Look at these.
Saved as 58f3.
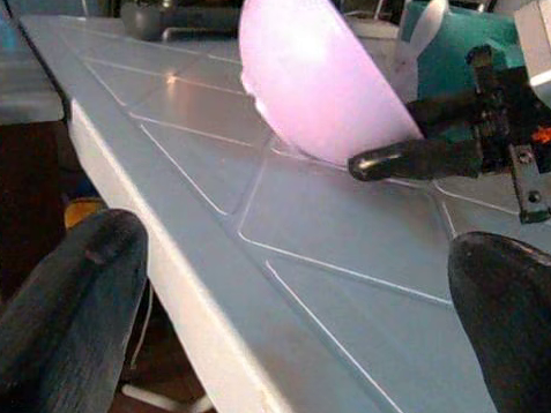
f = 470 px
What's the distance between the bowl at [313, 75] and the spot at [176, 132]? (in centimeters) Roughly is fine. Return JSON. {"estimate_cm": 12}
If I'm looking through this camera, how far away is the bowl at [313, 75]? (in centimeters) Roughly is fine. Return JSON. {"estimate_cm": 23}
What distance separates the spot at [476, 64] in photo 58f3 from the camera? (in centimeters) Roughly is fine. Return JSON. {"estimate_cm": 24}
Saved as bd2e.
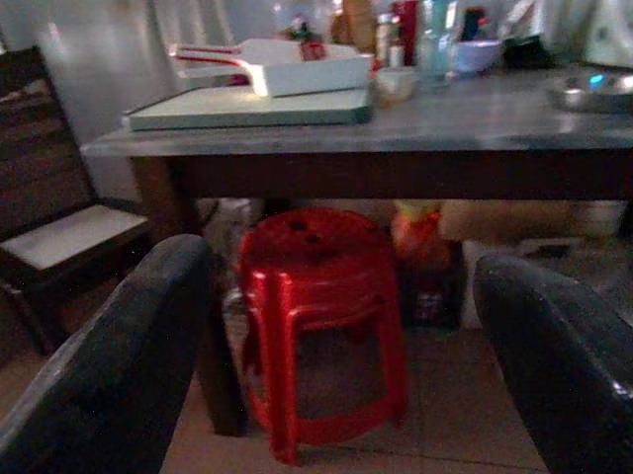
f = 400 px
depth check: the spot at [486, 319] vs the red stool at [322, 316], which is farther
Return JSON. {"estimate": "red stool at [322, 316]"}
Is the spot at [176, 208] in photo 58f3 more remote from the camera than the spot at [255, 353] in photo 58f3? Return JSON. {"estimate": true}
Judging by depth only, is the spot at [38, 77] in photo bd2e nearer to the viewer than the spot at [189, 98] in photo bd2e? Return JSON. {"estimate": false}
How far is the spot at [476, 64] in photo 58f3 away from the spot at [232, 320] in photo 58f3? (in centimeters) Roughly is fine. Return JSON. {"estimate_cm": 17}
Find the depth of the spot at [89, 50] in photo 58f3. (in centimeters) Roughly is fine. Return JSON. {"estimate_cm": 47}
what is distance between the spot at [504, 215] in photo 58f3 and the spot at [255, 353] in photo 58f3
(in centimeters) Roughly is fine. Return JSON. {"estimate_cm": 18}
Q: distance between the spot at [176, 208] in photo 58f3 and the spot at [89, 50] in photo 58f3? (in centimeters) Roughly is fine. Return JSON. {"estimate_cm": 32}
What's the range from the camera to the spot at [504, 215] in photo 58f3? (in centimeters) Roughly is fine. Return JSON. {"estimate_cm": 27}
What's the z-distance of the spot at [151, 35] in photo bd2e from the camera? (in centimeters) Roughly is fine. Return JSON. {"estimate_cm": 110}
